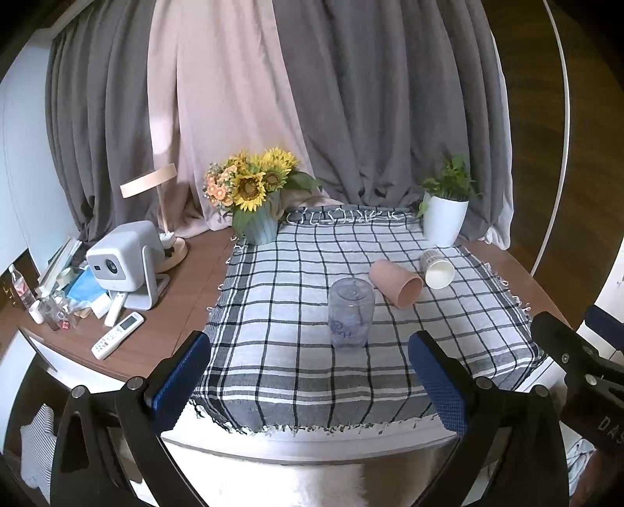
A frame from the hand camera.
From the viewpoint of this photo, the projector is 391 mm away.
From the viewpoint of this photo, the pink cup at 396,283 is 438 mm away.
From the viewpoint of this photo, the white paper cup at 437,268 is 486 mm away.
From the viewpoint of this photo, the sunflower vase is 546 mm away.
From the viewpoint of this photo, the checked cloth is 475 mm away.
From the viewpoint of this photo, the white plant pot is 595 mm away.
